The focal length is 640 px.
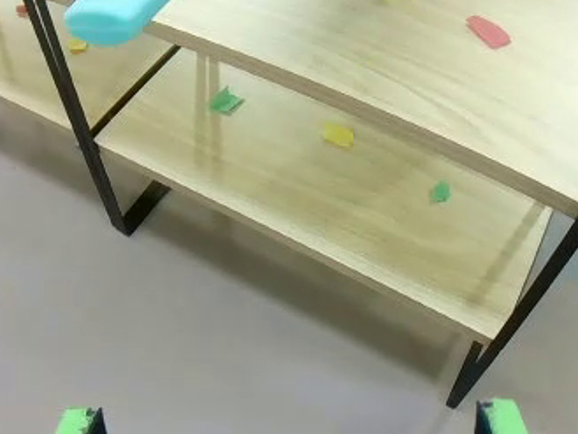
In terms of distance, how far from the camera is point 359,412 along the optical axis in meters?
0.59

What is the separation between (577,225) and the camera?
32.7 cm

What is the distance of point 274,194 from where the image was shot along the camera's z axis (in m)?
0.54

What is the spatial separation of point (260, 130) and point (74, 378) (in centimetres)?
31.1

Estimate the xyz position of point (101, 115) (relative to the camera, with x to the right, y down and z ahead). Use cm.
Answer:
(-18.0, -10.0, 58.9)

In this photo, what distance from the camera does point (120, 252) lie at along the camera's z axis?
68.8cm

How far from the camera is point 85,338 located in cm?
63.0

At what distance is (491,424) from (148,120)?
51.8 centimetres

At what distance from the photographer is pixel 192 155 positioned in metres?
0.56

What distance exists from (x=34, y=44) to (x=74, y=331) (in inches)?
12.53

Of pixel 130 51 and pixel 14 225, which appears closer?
pixel 130 51

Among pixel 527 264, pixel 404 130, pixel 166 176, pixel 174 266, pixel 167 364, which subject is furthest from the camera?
pixel 174 266

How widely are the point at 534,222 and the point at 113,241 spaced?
446mm

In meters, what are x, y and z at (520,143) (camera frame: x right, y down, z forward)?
(0.130, -0.043, 0.340)

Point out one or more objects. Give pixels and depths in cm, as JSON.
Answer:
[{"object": "shelves", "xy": [410, 41], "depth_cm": 38.1}]

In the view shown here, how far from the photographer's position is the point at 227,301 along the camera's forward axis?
65.6 cm

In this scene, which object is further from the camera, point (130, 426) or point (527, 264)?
point (130, 426)

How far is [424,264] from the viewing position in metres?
0.50
